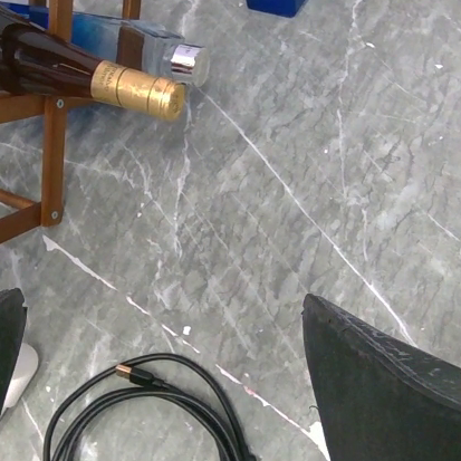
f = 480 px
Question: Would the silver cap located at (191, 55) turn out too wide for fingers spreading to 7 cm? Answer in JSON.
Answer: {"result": false}

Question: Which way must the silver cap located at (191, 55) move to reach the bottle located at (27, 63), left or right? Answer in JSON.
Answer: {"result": "left"}

